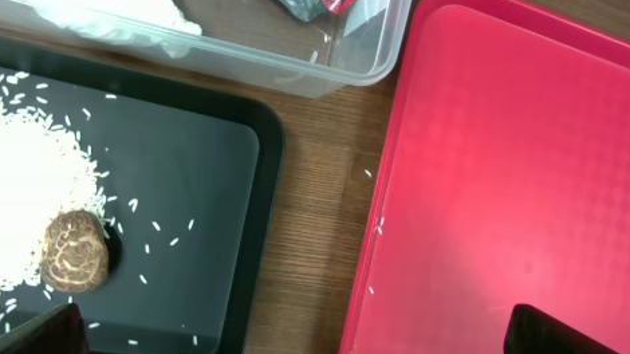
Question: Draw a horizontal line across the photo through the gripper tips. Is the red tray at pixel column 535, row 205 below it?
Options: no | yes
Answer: no

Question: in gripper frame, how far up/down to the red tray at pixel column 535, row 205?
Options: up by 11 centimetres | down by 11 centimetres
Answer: down by 11 centimetres

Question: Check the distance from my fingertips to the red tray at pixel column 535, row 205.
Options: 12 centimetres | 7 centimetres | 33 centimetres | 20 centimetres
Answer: 33 centimetres

